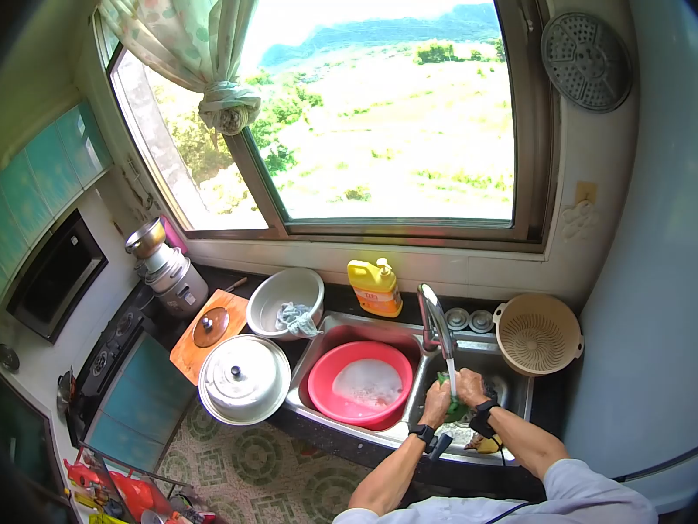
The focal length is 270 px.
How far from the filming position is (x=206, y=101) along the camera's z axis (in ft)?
1.70

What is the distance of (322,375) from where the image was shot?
2.771 ft

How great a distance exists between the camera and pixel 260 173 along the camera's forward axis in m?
0.82

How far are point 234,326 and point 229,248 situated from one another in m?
0.49

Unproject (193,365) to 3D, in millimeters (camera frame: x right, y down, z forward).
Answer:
(-660, 436, 928)

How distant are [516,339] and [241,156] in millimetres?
1040

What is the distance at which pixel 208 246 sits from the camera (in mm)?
1372

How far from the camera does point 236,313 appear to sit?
108.8 cm

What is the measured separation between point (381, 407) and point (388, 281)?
1.424 feet

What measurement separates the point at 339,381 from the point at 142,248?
1.06 m

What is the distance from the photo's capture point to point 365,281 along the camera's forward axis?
0.81 meters

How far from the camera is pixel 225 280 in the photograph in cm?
186.1

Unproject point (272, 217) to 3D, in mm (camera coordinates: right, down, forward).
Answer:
(-281, -159, 942)

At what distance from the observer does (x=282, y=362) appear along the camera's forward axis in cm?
80.5

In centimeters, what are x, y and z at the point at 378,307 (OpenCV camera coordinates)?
(9.3, 14.8, 85.5)

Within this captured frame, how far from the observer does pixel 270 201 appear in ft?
2.90

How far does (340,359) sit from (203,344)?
1.973ft
